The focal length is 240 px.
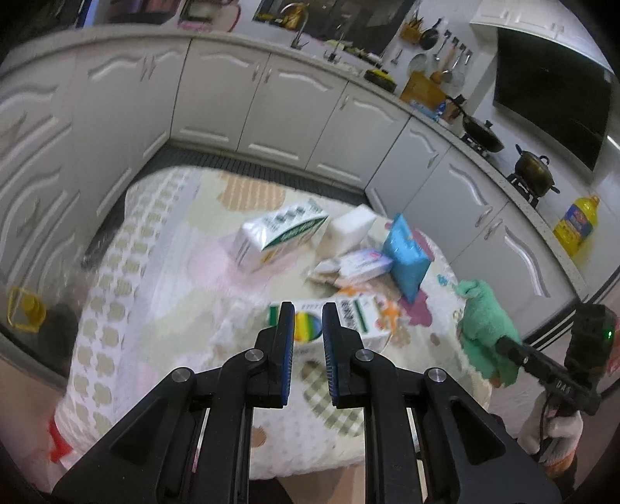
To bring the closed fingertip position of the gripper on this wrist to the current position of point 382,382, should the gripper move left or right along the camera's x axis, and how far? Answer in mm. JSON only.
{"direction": "right", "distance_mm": 24}

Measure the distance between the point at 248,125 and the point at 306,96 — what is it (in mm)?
377

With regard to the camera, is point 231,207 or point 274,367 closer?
point 274,367

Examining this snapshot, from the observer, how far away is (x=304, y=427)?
168 millimetres

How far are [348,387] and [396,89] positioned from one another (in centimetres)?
202.1

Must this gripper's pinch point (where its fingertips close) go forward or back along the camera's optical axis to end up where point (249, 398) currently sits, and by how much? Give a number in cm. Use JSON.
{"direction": "back", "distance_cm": 6.5}

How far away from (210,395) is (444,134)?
4.345ft

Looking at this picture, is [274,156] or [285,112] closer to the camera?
[285,112]

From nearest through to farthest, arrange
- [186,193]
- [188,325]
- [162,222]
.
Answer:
[188,325]
[162,222]
[186,193]

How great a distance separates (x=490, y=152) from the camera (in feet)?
3.821

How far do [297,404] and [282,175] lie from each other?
4.644 ft

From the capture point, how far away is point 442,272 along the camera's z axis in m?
0.436

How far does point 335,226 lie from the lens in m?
0.285

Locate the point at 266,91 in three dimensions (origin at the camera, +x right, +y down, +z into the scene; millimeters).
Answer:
(-226, -896, 1084)

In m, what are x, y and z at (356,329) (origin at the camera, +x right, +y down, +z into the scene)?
(0.044, 0.066, 0.200)

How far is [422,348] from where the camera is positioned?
282 millimetres

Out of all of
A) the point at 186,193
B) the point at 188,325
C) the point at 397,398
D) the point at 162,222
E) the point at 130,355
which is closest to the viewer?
the point at 397,398

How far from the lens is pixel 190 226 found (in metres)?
0.269

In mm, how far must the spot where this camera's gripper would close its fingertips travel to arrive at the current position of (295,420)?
117

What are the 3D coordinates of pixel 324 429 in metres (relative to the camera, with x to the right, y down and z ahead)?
(0.016, 0.157, 0.172)

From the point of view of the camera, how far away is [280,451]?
146 mm

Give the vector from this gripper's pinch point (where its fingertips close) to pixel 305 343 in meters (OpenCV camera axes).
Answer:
(-0.001, 0.038, 0.054)

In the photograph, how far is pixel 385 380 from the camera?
66 mm

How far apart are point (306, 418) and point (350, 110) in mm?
1460

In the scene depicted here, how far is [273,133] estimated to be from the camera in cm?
129.8

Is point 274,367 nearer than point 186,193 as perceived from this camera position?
Yes

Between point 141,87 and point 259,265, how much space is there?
0.946 meters
